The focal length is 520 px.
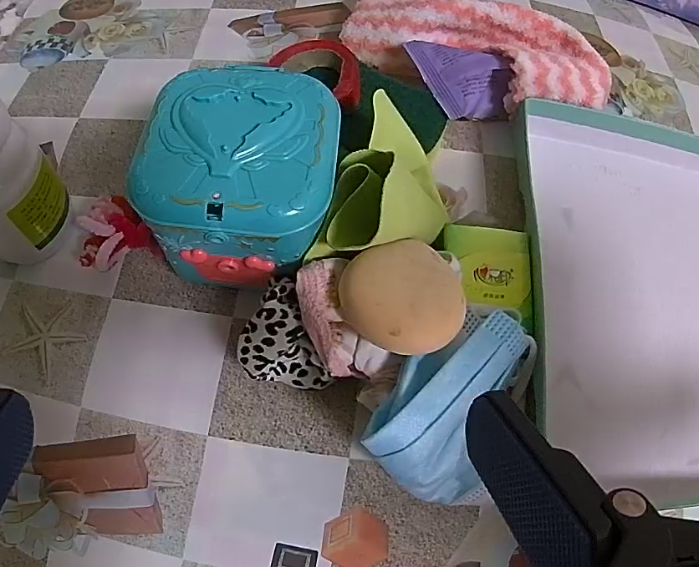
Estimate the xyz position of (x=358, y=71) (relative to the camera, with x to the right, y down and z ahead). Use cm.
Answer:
(0.8, -11.9, 27.3)

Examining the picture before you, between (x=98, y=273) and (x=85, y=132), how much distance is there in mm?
108

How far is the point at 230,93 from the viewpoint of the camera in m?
0.200

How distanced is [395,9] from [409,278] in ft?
0.672

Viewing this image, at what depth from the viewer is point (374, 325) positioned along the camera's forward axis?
0.190 meters

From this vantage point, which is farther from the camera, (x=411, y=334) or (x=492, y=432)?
(x=411, y=334)

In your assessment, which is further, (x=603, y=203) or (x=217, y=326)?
(x=603, y=203)

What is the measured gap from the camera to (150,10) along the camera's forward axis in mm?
347

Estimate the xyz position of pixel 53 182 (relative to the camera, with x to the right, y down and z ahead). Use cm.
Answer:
(-15.3, -5.2, 23.2)

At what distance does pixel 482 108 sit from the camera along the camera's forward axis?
0.307 m

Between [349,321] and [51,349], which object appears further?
[51,349]

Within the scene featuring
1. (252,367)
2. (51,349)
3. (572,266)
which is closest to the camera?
(252,367)

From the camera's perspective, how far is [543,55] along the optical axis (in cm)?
28.0

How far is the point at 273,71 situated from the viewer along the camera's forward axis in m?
0.211

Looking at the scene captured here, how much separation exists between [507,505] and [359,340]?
119 mm

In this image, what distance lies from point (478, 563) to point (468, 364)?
103mm

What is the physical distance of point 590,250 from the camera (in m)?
0.281

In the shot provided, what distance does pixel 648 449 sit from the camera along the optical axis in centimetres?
23.7

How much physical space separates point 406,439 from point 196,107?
15.6cm

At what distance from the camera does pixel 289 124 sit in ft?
0.638

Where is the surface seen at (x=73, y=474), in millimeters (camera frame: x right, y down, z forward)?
(-128, 96, 211)

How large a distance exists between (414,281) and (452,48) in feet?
0.569

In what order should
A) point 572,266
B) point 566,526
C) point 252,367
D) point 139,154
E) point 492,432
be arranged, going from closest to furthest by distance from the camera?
point 566,526 < point 492,432 < point 139,154 < point 252,367 < point 572,266
